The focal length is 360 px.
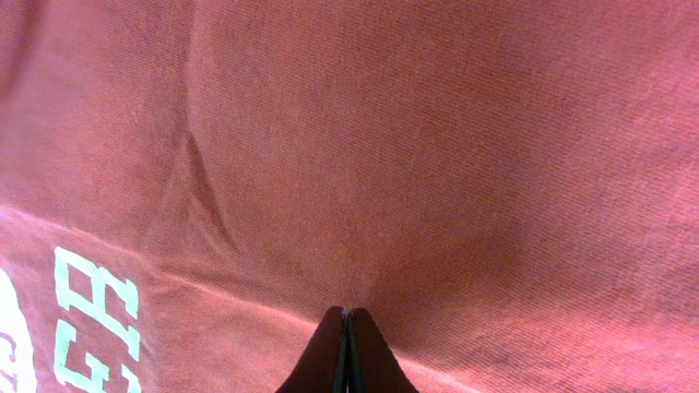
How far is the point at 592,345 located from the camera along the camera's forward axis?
80mm

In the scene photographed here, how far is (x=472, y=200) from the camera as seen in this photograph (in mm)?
84

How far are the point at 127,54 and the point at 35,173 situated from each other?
2.74 inches

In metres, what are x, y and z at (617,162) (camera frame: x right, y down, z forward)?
(0.056, -0.007, 0.072)

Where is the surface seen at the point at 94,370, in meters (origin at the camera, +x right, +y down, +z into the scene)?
(-0.108, 0.075, 0.150)

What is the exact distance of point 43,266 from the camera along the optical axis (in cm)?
15.0

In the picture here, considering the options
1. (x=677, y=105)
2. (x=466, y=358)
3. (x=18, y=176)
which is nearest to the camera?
(x=677, y=105)

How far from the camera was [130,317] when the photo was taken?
0.135 m

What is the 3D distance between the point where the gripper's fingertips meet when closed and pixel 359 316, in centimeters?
1.2

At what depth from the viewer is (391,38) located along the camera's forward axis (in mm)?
84

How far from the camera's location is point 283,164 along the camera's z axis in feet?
0.329

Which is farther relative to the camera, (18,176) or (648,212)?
(18,176)

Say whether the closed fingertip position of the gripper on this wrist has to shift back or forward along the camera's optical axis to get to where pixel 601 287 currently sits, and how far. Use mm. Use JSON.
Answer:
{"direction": "back", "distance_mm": 18}

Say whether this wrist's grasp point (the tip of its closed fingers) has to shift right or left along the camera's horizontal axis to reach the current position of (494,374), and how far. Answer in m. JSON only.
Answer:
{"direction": "right", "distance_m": 0.038}

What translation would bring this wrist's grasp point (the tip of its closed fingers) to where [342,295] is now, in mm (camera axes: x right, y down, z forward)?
(-1, -6, 6)

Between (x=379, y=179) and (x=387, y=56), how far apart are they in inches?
1.18

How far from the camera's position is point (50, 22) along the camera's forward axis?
12.2 cm

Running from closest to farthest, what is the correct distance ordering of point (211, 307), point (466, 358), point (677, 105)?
point (677, 105) → point (466, 358) → point (211, 307)

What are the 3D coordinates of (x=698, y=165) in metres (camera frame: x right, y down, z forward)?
(0.068, -0.006, 0.068)

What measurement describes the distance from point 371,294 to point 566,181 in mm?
55

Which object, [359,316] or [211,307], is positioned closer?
[359,316]

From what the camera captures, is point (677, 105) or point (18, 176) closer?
point (677, 105)

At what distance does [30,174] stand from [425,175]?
156 mm

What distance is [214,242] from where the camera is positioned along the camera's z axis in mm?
114

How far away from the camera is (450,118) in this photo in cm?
8.2
